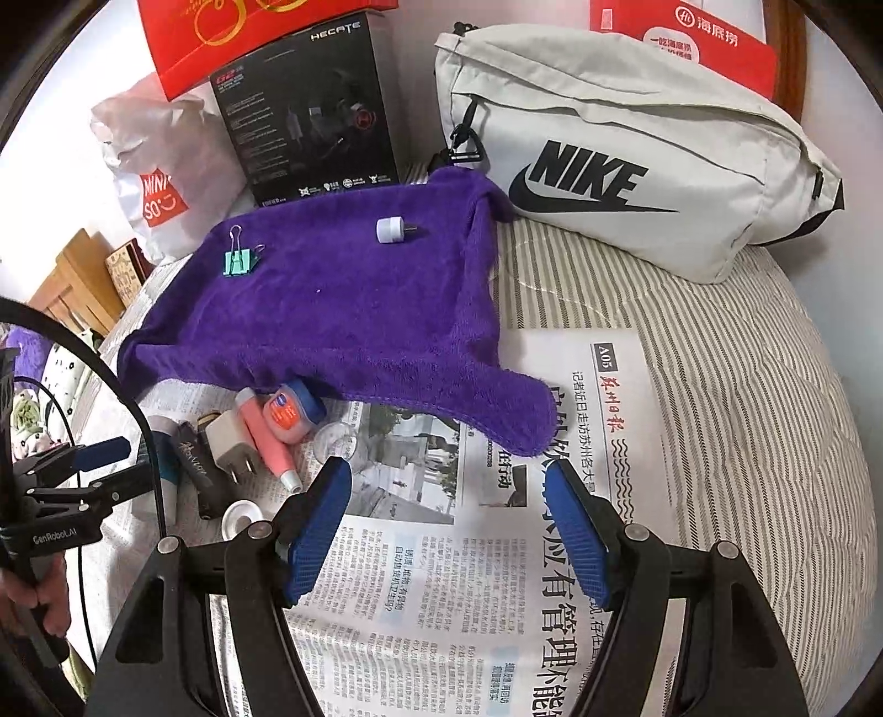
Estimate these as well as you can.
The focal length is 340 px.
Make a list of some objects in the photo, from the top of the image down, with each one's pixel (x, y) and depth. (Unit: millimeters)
1. green binder clip: [239, 262]; 293 mm
2. purple towel: [381, 295]; 249 mm
3. blue-capped jar: [293, 412]; 182 mm
4. white power adapter: [233, 448]; 167 mm
5. pink tube: [277, 456]; 176 mm
6. white round lid: [239, 516]; 138 mm
7. newspaper: [447, 583]; 138 mm

